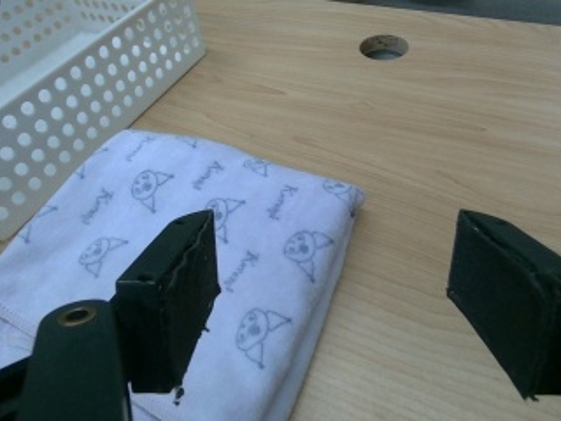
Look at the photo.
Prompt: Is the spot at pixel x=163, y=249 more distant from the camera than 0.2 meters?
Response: Nope.

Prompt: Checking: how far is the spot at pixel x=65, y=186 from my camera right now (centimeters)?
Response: 26.1

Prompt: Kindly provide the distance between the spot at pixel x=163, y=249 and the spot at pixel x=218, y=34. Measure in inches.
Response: 16.7

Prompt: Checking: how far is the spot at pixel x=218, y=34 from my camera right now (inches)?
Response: 17.5

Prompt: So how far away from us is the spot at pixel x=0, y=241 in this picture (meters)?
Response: 0.289

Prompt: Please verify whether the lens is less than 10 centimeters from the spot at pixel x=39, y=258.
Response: Nope.

